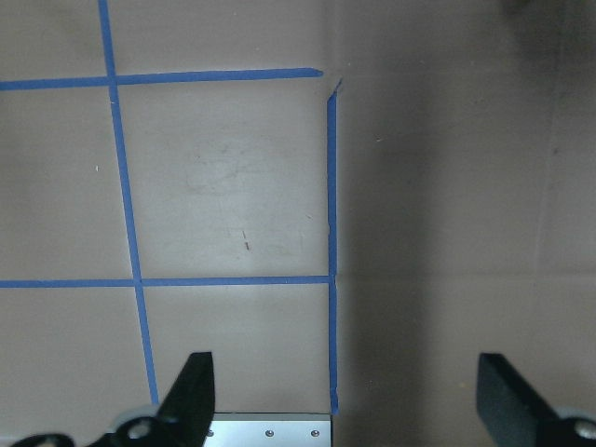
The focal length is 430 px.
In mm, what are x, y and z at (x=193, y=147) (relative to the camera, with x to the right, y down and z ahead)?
(-122, -88, 490)

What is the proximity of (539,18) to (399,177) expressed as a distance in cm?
21.3

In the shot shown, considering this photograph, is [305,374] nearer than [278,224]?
No

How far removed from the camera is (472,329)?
0.535 metres

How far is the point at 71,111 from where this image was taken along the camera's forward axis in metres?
0.485

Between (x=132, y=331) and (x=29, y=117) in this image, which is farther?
(x=132, y=331)

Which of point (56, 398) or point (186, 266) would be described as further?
point (56, 398)

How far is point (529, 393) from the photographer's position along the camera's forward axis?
11.8cm

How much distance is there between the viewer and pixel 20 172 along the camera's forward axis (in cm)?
50.6

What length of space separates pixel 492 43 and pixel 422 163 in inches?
5.53

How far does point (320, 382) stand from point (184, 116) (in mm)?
370

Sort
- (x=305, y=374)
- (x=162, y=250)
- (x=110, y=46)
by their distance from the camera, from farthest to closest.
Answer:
(x=305, y=374) → (x=162, y=250) → (x=110, y=46)

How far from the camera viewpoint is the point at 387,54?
456 millimetres

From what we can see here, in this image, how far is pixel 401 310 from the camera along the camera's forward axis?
53.3 cm

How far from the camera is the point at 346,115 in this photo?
0.474 m

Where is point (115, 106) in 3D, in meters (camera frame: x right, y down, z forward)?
(-0.206, -0.132, 0.482)

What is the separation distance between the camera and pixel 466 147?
47.8 centimetres

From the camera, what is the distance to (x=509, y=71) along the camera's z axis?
1.494ft

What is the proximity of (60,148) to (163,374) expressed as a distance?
31.0 cm

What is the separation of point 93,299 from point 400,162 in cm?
41.3

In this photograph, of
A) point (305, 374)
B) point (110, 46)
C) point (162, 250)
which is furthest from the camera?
point (305, 374)

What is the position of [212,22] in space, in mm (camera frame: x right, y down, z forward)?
(-93, -213, 455)

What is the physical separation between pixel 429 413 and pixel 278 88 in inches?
17.79
